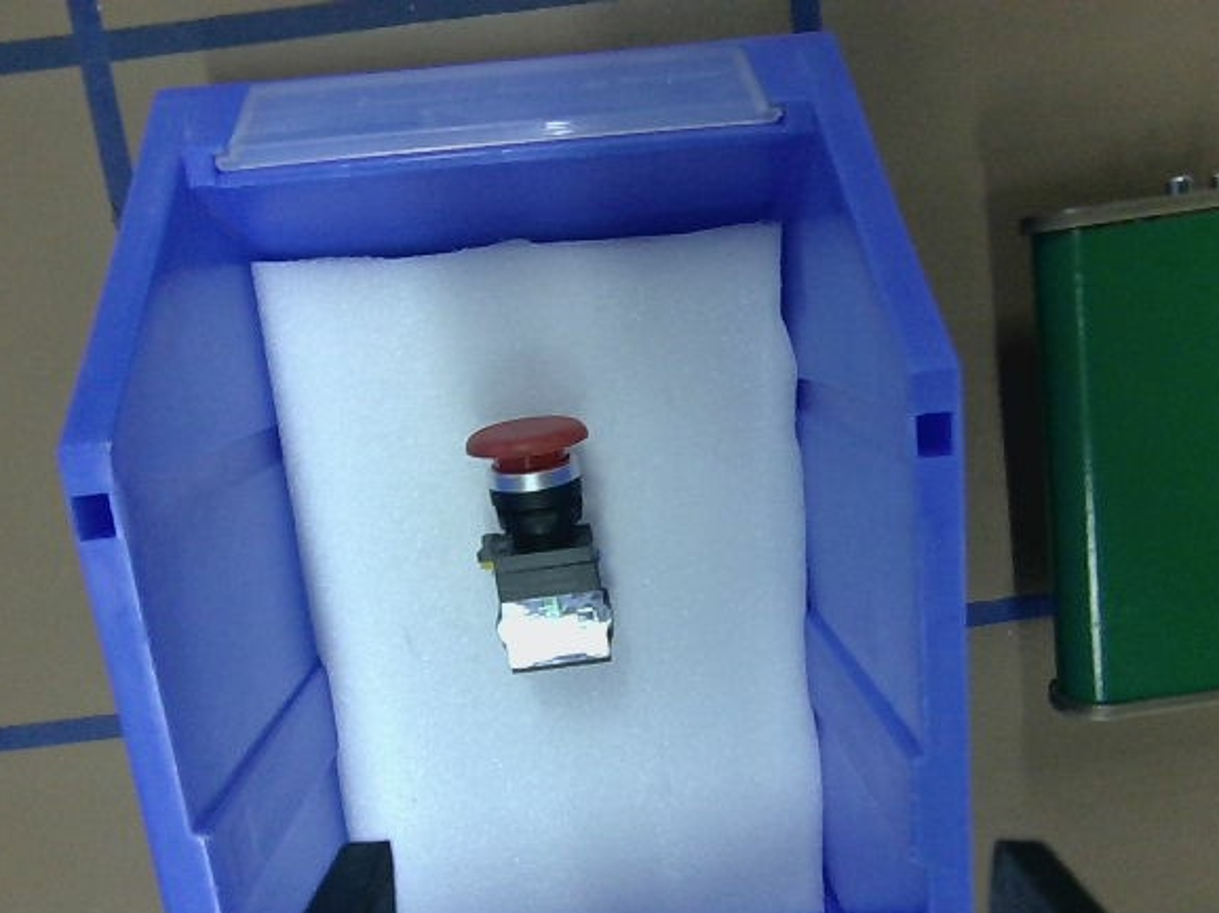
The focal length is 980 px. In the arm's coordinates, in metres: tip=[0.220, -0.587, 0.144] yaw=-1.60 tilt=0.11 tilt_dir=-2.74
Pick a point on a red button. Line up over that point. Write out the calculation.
Red button: at (532, 443)
Going straight down, the gripper lands at: (640, 581)
Offset right in the picture ≈ -0.034 m
Offset up in the picture ≈ 0.049 m
Picture right, in the arm's axes = (cos(yaw), sin(yaw)) = (cos(-1.60), sin(-1.60)) = (-0.029, -1.000)
Picture up, in the arm's axes = (-sin(yaw), cos(yaw)) = (1.000, -0.029)
Move = offset right · picture right + offset up · picture up = -0.034 · (-0.029, -1.000) + 0.049 · (1.000, -0.029) = (0.050, 0.033) m
Goal = tip + move = (0.220, -0.587) + (0.050, 0.033) = (0.270, -0.554) m
Distance to move = √(0.050² + 0.033²) = 0.060 m
Lined up already (within 0.02 m)? 0.060 ≥ 0.02, so no
